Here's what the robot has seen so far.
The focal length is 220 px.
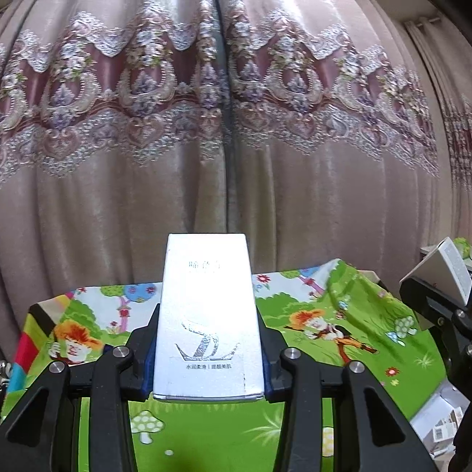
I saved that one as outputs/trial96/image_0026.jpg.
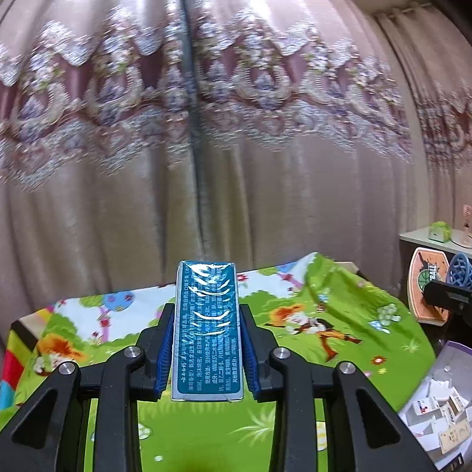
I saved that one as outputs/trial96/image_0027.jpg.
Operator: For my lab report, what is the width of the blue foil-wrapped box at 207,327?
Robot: 3.1 cm
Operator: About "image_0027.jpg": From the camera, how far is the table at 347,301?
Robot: 49.5 cm
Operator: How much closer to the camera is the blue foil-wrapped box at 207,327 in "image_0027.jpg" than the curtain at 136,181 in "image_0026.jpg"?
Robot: 48.8 cm
